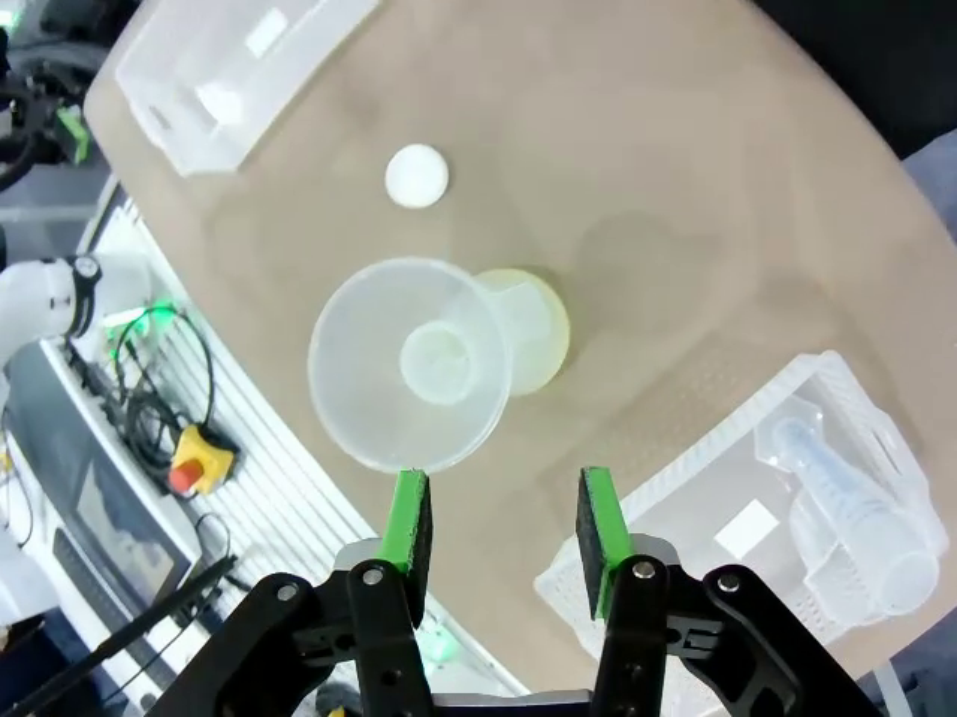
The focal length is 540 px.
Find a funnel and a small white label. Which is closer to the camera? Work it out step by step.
Funnel: pixel (420, 350), depth ~ 29.4 cm
Small white label: pixel (752, 523), depth ~ 41.7 cm
Comparison: 29.4 < 41.7
Closer to the camera: funnel
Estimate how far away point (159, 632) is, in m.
0.83
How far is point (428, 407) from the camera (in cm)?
29.0
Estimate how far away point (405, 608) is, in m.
0.09
